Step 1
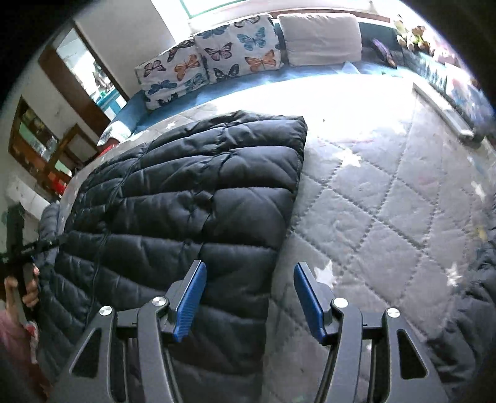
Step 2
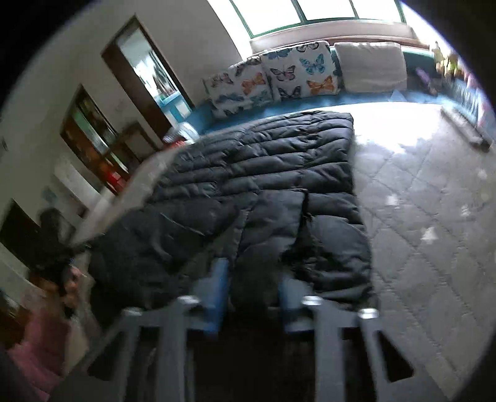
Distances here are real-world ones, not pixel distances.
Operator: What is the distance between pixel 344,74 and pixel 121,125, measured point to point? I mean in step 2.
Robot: About 329.7 cm.
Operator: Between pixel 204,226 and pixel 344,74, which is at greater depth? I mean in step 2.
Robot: Pixel 344,74.
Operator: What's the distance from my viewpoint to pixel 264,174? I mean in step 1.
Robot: About 14.3 cm.
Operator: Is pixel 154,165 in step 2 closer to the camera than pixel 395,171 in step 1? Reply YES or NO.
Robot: NO.
